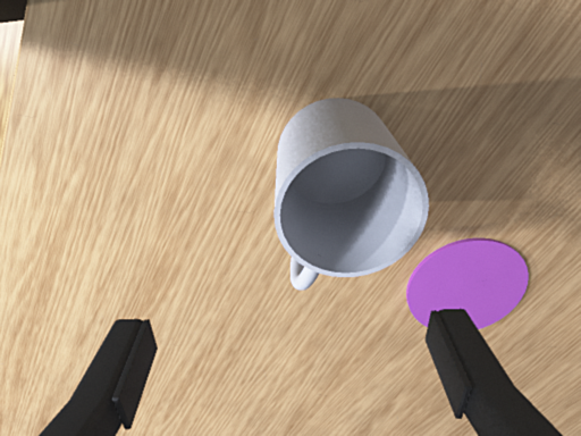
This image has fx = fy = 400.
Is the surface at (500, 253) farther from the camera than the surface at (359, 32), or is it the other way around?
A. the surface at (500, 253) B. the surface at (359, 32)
A
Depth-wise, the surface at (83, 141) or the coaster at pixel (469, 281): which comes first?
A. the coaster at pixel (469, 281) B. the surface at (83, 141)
B
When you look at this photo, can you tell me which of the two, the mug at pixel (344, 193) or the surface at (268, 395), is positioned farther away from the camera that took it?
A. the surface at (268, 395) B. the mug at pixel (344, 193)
A
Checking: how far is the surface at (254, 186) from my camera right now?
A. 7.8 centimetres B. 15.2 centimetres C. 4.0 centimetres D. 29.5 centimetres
D
